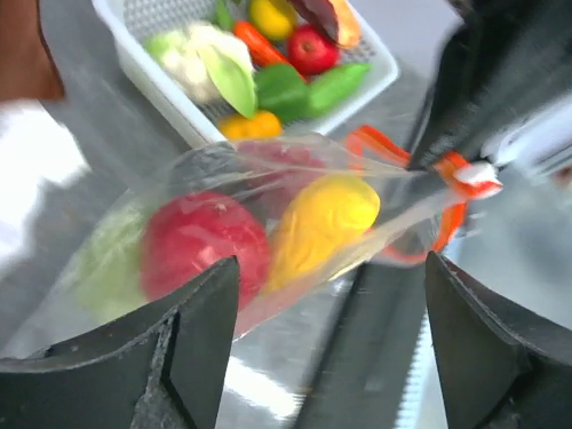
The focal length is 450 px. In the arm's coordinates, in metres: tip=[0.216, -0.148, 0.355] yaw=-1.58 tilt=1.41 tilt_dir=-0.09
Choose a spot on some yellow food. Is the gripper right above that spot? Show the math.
Yellow food: at (335, 208)
Spot straight below the gripper: (160, 392)
Gap right in the picture: about 0.036 m
Gap up in the picture: about 0.064 m
Picture right, in the arm's axes = (cos(yaw), sin(yaw)) = (cos(-1.58), sin(-1.58)) = (-0.009, -1.000)
Picture up, in the arm's axes = (-sin(yaw), cos(yaw)) = (1.000, -0.009)
Move = gap right * picture right + gap up * picture up = 0.036 * (-0.009, -1.000) + 0.064 * (1.000, -0.009) = (0.064, -0.037) m
Target = tip + move = (0.216, -0.148) + (0.064, -0.037) = (0.280, -0.185) m
Distance to move = sqrt(0.064^2 + (-0.037)^2) = 0.074 m
Lined up (within 0.02 m)? 0.074 >= 0.02, so no
